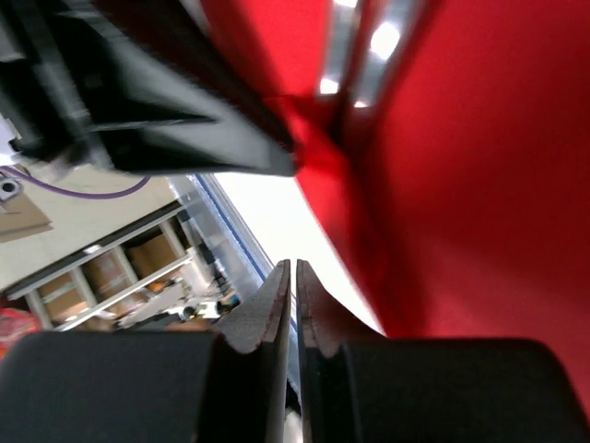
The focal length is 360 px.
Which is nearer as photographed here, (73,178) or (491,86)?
(491,86)

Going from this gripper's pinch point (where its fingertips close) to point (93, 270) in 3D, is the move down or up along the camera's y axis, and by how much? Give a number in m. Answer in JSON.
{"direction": "down", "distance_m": 0.306}

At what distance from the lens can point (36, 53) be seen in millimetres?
120

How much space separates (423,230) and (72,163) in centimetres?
13.6

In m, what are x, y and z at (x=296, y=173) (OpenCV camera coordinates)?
(0.000, -0.022, 0.148)

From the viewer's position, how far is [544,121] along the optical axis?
62 mm

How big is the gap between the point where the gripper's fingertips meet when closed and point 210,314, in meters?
0.869

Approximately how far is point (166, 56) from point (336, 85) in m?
0.061

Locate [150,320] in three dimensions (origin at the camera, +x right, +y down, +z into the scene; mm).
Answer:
(-382, 248, 941)

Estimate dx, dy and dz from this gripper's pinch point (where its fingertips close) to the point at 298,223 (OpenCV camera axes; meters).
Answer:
(0.003, -0.019, 0.065)

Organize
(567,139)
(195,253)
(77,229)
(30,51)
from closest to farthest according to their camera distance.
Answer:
1. (567,139)
2. (30,51)
3. (195,253)
4. (77,229)

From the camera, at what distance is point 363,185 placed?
12.0 centimetres

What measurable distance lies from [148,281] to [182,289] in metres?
1.714

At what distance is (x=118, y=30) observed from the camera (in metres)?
0.115

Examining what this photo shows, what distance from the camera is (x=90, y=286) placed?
255.2cm

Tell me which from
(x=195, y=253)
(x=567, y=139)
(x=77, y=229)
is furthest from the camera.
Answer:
(x=77, y=229)

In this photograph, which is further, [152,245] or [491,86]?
[152,245]

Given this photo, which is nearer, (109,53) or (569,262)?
(569,262)

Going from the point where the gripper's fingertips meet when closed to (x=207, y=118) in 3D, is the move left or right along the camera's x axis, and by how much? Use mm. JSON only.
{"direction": "left", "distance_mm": 33}

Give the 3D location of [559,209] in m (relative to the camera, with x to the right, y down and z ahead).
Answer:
(0.050, -0.003, 0.068)

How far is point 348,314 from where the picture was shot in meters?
0.089

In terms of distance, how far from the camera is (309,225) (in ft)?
0.655

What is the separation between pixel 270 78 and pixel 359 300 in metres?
0.117

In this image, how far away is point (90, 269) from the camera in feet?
8.498

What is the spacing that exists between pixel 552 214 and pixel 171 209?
2867 mm

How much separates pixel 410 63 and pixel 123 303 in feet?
9.500

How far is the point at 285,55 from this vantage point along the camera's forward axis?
11.9 cm
